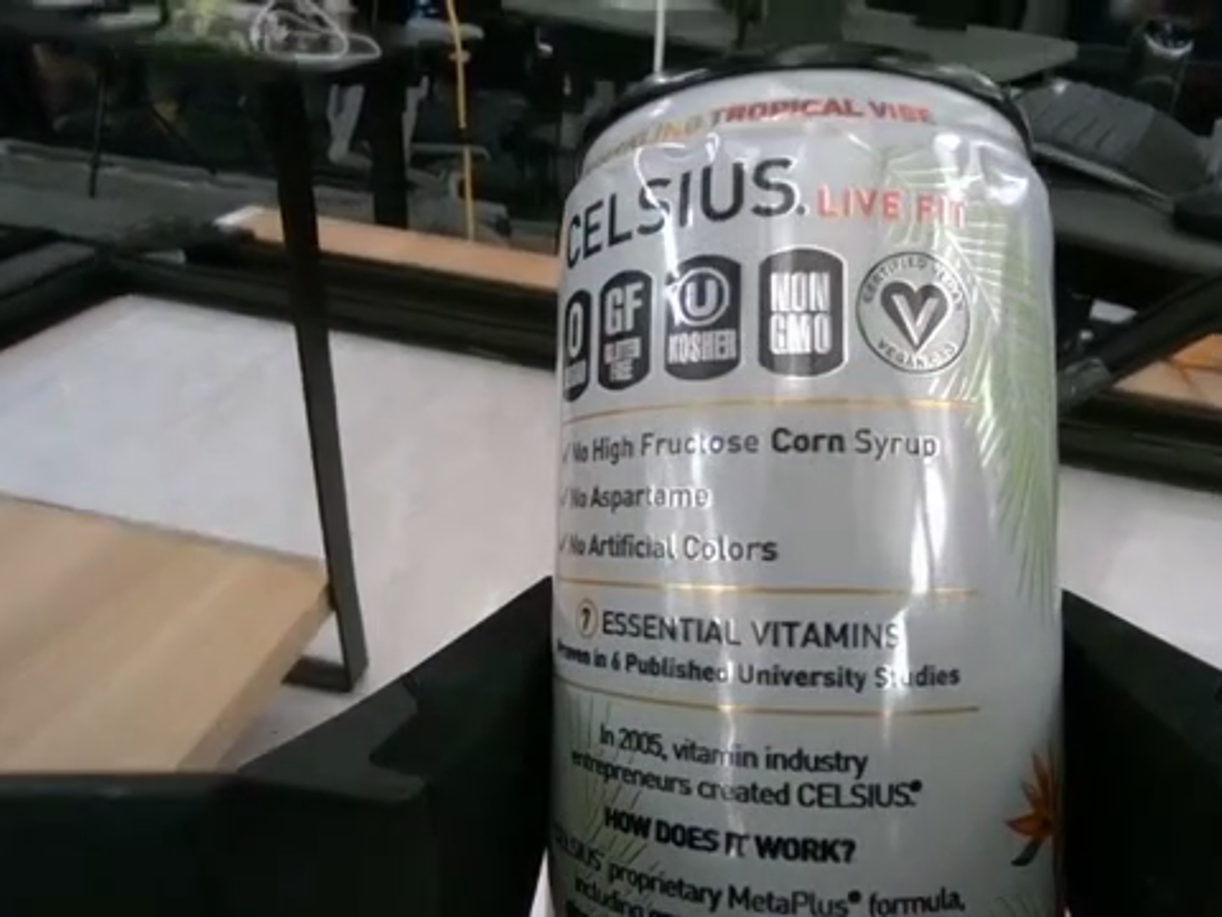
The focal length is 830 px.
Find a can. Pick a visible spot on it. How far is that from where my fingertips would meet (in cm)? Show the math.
Where the fingertips would meet: pixel (768, 610), depth ~ 11.0 cm
Can: pixel (805, 576), depth ~ 7.2 cm
Ahead = object depth - fingertip depth = 7.2 - 11.0 = -3.8 cm
Right of the fingertips ~ 0.0 cm
Down from the fingertips ~ -0.9 cm
Distance = sqrt(ahead**2 + right**2 + down**2) = sqrt((-3.8)**2 + 0.0**2 + (-0.9)**2) = 3.9 cm
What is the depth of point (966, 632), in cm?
7.4
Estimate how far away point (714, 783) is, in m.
0.07
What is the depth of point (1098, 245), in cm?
59.2
